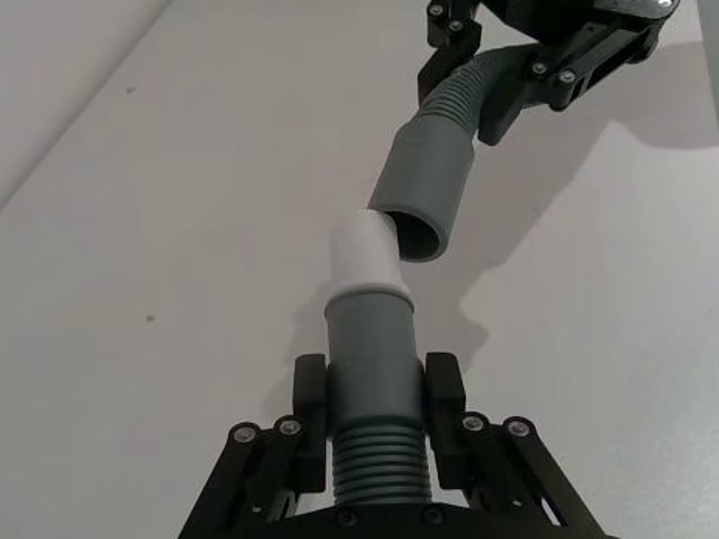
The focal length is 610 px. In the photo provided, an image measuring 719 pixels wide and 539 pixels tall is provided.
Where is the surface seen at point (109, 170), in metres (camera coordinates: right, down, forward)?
(-0.179, -0.071, 0.440)

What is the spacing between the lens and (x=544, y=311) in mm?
336

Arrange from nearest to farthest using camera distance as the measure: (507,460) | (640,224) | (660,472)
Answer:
(507,460) → (660,472) → (640,224)

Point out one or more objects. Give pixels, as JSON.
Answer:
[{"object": "cuff", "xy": [427, 187]}]

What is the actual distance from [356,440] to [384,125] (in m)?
0.38

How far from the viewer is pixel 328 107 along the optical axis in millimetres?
512

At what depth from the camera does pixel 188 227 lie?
1.284 feet

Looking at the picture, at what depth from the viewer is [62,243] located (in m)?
0.38

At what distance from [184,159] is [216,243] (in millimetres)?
104

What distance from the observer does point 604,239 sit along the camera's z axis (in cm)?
38.1

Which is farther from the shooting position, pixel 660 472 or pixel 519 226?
pixel 519 226

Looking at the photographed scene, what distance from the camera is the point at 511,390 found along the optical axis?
0.29 metres

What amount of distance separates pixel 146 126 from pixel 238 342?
0.815 ft

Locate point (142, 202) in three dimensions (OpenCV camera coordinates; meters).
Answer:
(-0.145, -0.044, 0.410)

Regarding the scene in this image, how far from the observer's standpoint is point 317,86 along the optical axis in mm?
541

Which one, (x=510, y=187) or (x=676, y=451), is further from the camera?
(x=510, y=187)

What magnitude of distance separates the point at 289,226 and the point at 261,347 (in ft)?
0.34

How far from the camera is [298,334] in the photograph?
1.068 ft
